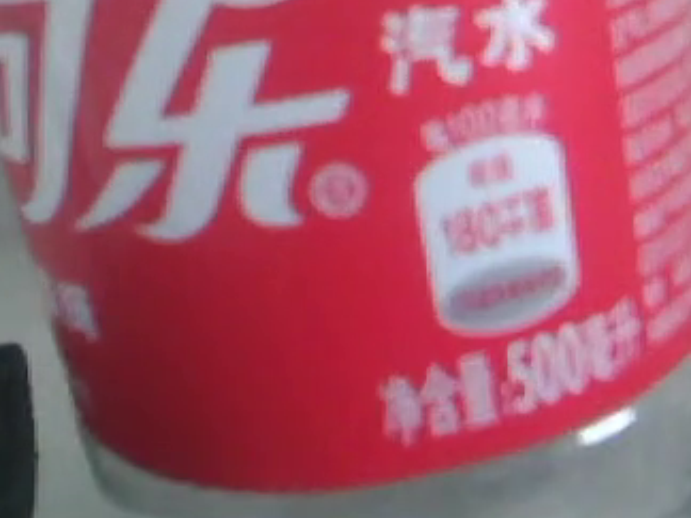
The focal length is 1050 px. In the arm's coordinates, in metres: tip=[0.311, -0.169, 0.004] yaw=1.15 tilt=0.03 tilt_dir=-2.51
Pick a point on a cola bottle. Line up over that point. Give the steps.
Cola bottle: at (329, 152)
Where the gripper would land: (403, 428)
Offset right in the image ≈ -0.005 m
Offset up in the image ≈ 0.047 m
Image right, in the arm's axes = (cos(yaw), sin(yaw)) = (cos(1.15), sin(1.15)) = (0.408, 0.913)
Image up, in the arm's axes = (-sin(yaw), cos(yaw)) = (-0.913, 0.408)
Move = offset right * image right + offset up * image up = -0.005 * (0.408, 0.913) + 0.047 * (-0.913, 0.408) = (-0.045, 0.015) m
Target = tip + move = (0.311, -0.169) + (-0.045, 0.015) = (0.266, -0.154) m
Length of the move = sqrt((-0.045)^2 + 0.015^2) = 0.047 m
Lined up before moving (within 0.02 m)? 0.047 >= 0.02, so no
